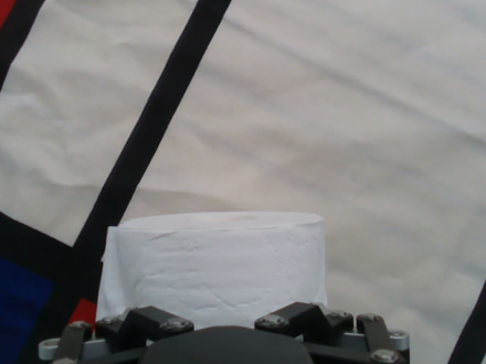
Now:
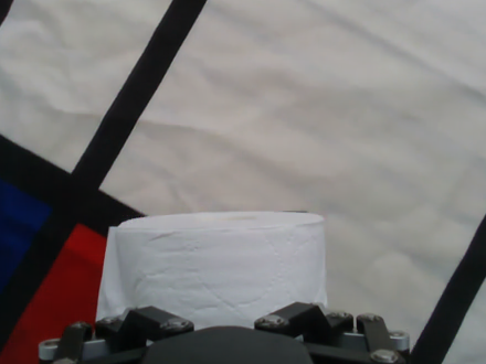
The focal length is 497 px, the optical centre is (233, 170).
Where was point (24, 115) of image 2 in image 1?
[23, 189]
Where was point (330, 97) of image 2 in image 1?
[329, 153]
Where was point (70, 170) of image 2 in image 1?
[71, 243]
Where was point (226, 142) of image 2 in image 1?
[227, 205]
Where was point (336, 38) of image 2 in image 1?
[331, 93]
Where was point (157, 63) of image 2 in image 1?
[153, 129]
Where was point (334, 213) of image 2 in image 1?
[339, 271]
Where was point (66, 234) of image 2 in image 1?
[71, 307]
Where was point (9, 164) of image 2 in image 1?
[11, 240]
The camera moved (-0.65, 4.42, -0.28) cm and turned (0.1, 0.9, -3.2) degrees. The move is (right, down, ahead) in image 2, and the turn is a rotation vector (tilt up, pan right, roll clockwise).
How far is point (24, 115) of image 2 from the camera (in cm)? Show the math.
Match in image 1: (23, 189)
Lens distortion: small
Without the rotation = (23, 189) rotated by (-0.1, -0.9, 3.2) degrees = (13, 178)
Shift in y = 178 - 115 = 63 px
Pixels from centre = 178 - 170 = 8 px
Depth = (focal length × move down - pixels from centre × move ahead) / shift = (497 × 4.42 - 8 × (-0.28)) / 63 = (2196.74 - (-2.24)) / 63 = 2198.98 / 63 = 34.9 cm
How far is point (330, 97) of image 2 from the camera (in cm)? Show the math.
Match in image 1: (329, 153)
Lens distortion: small
Without the rotation = (329, 153) rotated by (-0.1, -0.9, 3.2) degrees = (322, 159)
Shift in y = 159 - 97 = 62 px
Pixels from centre = 159 - 170 = -11 px
Depth = (focal length × move down - pixels from centre × move ahead) / shift = (497 × 4.42 - (-11) × (-0.28)) / 62 = (2196.74 - 3.08) / 62 = 2193.66 / 62 = 35.4 cm
